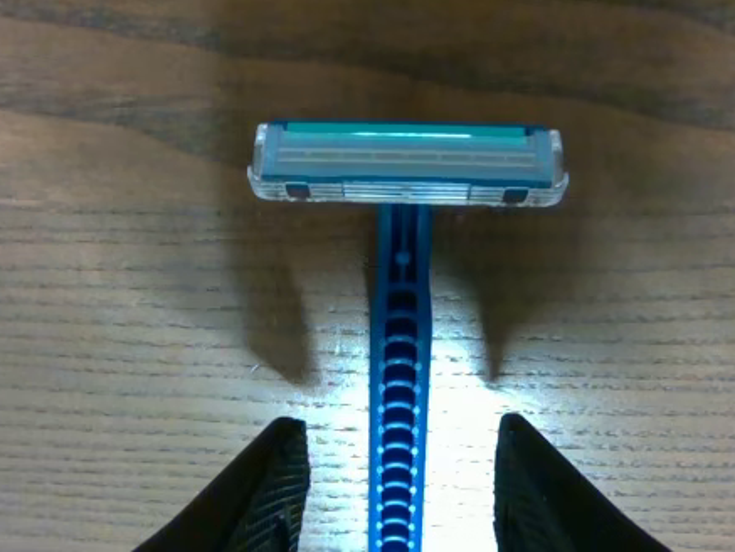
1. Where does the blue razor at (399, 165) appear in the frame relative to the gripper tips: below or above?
above
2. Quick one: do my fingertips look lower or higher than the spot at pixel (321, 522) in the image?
higher
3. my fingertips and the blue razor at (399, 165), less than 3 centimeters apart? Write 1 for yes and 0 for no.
0
